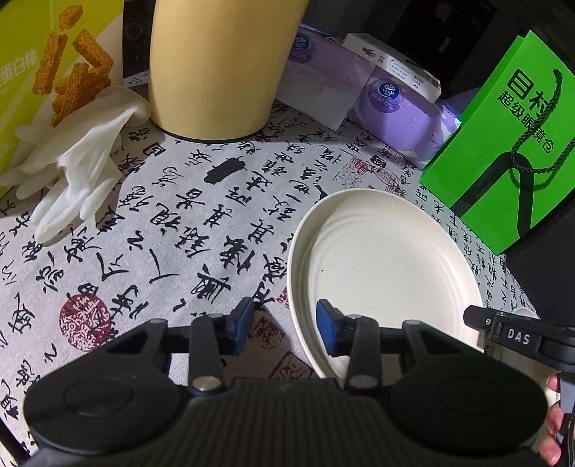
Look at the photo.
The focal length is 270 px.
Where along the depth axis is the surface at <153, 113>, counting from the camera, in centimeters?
24
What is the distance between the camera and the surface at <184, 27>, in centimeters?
16
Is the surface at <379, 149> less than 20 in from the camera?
Yes.
